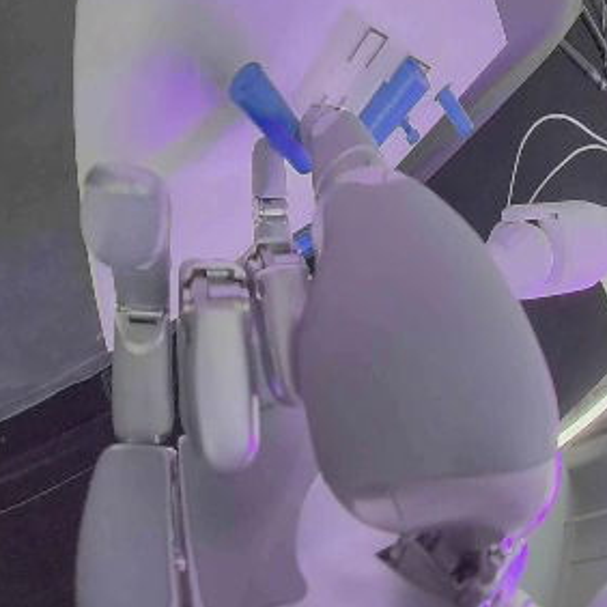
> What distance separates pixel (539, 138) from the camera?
~513 mm
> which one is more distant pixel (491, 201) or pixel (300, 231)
Pixel (491, 201)
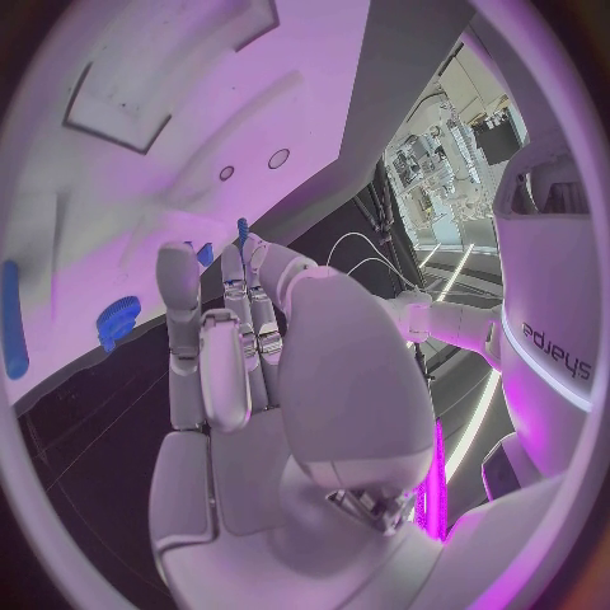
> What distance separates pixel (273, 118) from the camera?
~89 mm
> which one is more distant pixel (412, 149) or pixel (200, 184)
Pixel (412, 149)
